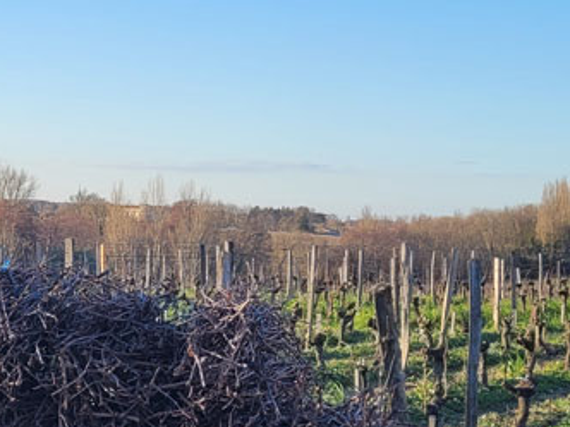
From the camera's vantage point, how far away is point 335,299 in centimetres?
2685

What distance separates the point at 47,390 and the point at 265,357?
3.94ft

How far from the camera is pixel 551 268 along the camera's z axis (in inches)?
1630

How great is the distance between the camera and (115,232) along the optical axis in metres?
48.3

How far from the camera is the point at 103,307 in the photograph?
659cm

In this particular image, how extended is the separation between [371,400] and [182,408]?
106cm

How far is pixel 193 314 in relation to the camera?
6.67 m

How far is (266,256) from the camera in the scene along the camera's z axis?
122 ft

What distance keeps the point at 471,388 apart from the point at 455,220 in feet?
135

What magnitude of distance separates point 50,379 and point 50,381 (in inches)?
0.4

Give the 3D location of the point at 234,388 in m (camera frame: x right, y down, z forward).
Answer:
(-0.27, 0.91, 6.14)

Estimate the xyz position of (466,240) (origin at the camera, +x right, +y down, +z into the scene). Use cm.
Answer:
(691, 111, 4790)

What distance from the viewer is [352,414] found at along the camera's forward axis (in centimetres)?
632

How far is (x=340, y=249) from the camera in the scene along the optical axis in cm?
4382

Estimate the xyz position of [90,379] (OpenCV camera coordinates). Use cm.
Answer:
(-103, 89, 614)

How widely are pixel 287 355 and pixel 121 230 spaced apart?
42.1 m

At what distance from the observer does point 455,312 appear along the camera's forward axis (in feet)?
71.2

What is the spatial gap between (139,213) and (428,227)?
476 inches
